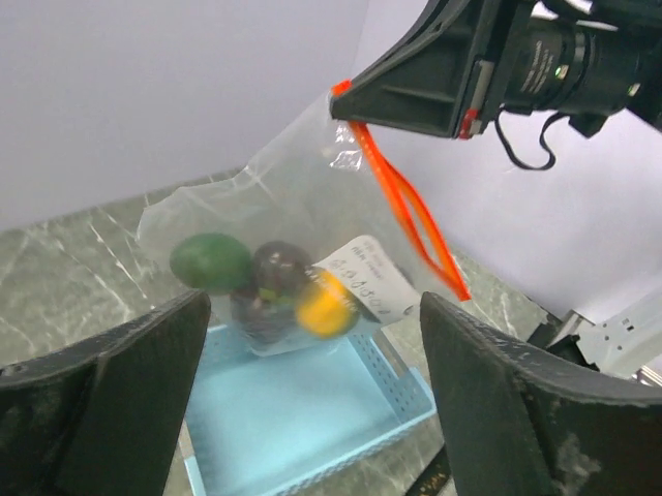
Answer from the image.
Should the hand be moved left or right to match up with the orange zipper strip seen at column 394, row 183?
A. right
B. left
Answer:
A
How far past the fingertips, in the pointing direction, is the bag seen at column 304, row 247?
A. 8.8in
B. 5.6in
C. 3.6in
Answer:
B
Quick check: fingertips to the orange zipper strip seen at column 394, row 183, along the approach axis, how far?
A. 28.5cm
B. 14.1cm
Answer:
B
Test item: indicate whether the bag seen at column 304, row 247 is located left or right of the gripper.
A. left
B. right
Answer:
A
